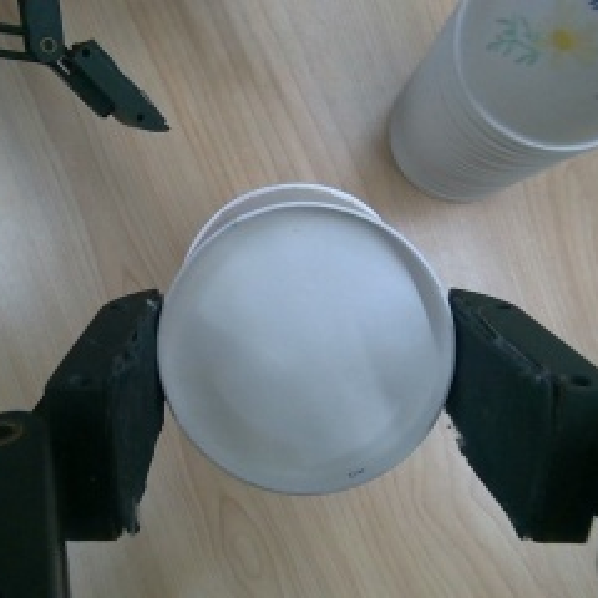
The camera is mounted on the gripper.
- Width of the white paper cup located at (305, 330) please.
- Around 5.0 centimetres, I'd say.
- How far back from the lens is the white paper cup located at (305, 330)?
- Maybe 9.1 centimetres.
